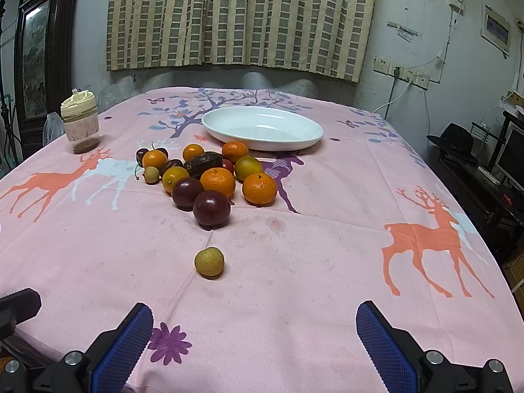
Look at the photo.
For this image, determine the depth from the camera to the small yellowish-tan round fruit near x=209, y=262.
About 21.8 centimeters
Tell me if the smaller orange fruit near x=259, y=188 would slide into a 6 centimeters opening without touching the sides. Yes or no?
Yes
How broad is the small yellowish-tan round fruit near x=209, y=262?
About 2.7 centimeters
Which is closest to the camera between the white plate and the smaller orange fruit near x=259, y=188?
The smaller orange fruit
